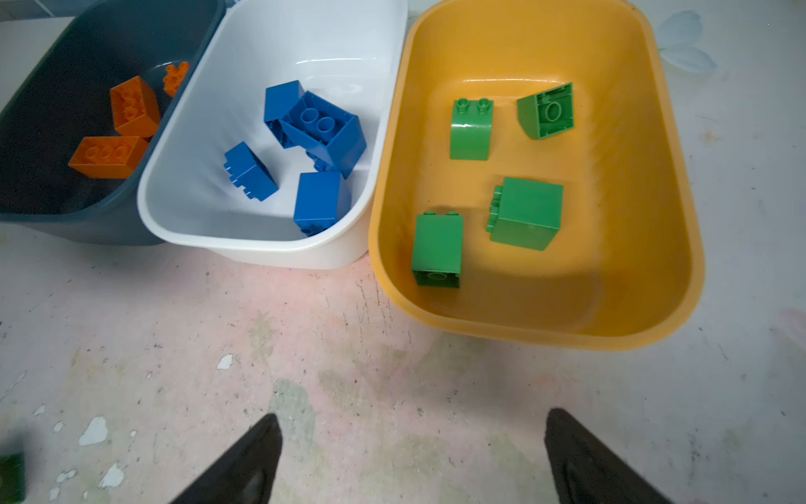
### Mirror this picture across its horizontal midline: is the yellow container at pixel column 603, row 292 now left or right of centre?
Right.

### If the gripper must move toward the blue lego at pixel column 250, row 175, should it shift left or right in the camera image?
Left.

